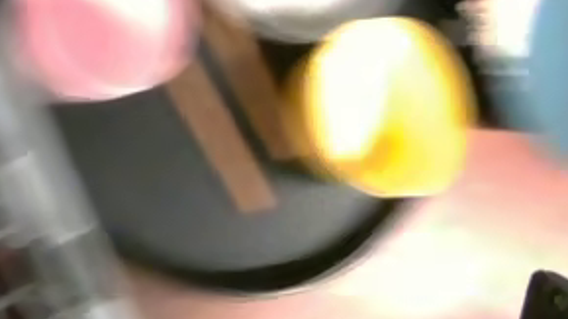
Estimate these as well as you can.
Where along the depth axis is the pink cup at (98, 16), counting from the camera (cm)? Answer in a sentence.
The estimated depth of the pink cup at (98, 16) from the camera is 28.2 centimetres.
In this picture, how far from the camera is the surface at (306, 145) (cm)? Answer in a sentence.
Relative to the camera, the surface at (306, 145) sits at a depth of 43.6 centimetres.
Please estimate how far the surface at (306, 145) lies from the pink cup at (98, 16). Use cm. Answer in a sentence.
The pink cup at (98, 16) lies at a distance from the surface at (306, 145) of about 19.2 centimetres.
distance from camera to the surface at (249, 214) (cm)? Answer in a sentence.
The surface at (249, 214) appears at a camera distance of 41.4 centimetres.
